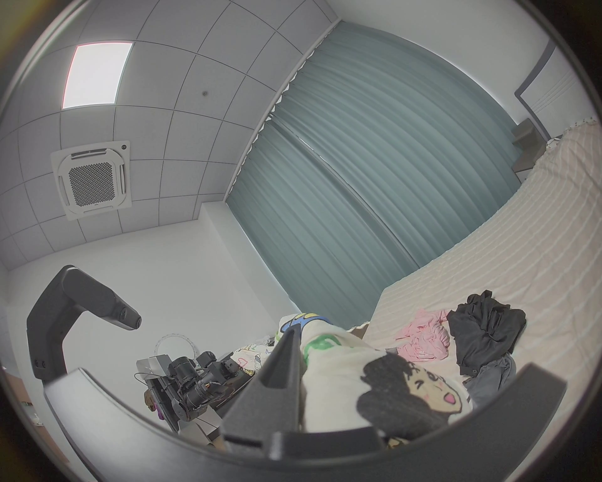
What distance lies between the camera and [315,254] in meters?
1.99

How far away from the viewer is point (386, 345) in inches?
25.53

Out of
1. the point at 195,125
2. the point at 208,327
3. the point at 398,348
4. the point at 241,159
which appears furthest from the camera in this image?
the point at 241,159

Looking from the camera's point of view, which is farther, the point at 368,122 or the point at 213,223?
the point at 213,223

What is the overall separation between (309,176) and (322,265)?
107.1cm

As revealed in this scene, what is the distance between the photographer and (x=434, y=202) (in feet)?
3.78

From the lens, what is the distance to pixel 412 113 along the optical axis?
1033 millimetres

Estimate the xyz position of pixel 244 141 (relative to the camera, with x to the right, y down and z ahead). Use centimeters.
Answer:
(-82.3, -142.2, 204.6)

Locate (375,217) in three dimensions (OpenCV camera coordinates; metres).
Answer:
(0.713, -0.218, 1.460)

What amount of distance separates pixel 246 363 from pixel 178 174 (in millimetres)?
2384

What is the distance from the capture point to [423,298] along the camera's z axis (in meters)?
0.75

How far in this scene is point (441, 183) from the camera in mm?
1076

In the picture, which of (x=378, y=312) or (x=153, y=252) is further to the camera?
(x=153, y=252)

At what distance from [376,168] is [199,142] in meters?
2.03

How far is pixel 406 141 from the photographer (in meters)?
1.15

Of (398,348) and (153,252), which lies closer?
(398,348)

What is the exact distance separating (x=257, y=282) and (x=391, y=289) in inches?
67.78

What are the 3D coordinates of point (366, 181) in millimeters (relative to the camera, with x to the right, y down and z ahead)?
(629, -567, 1449)

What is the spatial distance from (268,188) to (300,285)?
1.41 m

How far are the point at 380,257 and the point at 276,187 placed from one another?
154.0 centimetres

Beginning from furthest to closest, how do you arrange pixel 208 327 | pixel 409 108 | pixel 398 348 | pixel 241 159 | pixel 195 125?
1. pixel 241 159
2. pixel 208 327
3. pixel 195 125
4. pixel 409 108
5. pixel 398 348

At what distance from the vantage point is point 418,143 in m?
1.10

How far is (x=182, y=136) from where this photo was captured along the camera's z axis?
1.39 meters
